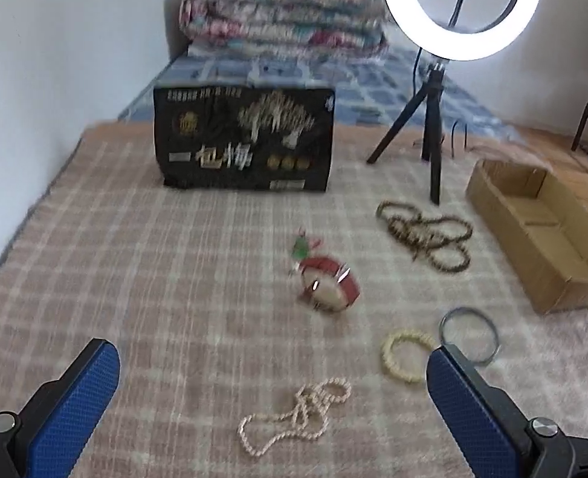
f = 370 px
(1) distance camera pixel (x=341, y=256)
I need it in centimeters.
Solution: ~42.7 centimeters
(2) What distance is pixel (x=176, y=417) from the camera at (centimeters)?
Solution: ~26.9 centimeters
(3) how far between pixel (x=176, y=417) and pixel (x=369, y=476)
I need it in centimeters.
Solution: ~16.2 centimeters
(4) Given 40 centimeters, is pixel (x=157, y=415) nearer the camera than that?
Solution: Yes
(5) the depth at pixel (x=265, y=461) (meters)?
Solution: ~0.250 meters
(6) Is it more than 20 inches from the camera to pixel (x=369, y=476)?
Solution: No
